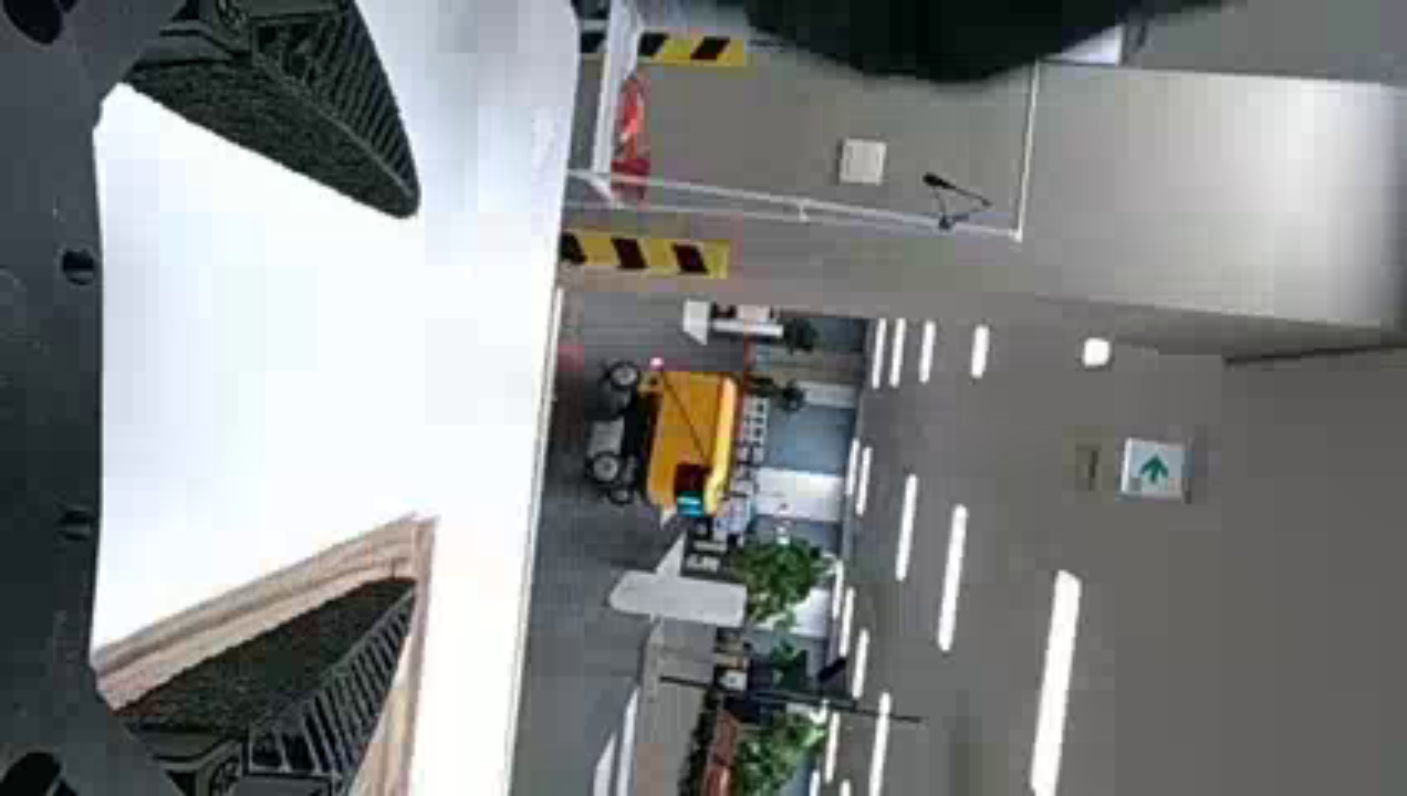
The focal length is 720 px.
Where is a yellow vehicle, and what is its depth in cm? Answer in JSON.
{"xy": [662, 446], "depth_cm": 397.9}
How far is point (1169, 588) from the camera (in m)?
2.96
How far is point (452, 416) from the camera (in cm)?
47.2
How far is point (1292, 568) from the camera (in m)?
2.28
